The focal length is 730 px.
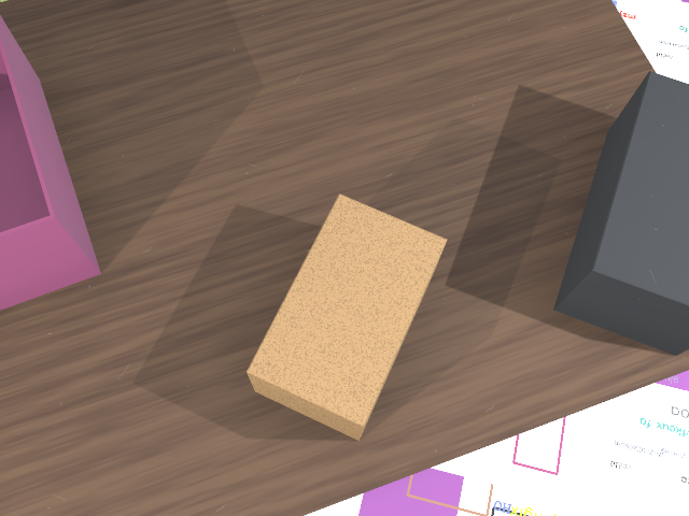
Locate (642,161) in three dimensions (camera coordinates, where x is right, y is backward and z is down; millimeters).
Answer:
(177, -432, -57)

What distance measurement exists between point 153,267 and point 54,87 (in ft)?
0.533

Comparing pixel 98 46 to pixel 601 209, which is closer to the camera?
pixel 601 209

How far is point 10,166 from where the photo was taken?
50.0 cm

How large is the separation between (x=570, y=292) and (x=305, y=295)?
162mm

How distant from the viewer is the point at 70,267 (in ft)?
1.480

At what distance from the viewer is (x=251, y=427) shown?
44.2cm

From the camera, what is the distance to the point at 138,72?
0.534 meters

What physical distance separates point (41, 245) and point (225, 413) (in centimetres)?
14.6

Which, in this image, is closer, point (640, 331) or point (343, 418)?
point (343, 418)

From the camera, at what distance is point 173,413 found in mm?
444

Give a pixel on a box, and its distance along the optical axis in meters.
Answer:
[346,316], 0.410 meters

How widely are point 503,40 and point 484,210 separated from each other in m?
0.145

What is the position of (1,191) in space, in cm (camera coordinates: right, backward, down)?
(-23.2, -49.2, -4.5)

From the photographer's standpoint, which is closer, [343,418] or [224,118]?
[343,418]

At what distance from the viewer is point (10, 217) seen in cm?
48.6

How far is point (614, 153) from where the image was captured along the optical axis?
0.470 m

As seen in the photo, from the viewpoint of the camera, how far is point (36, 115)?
45.7 centimetres
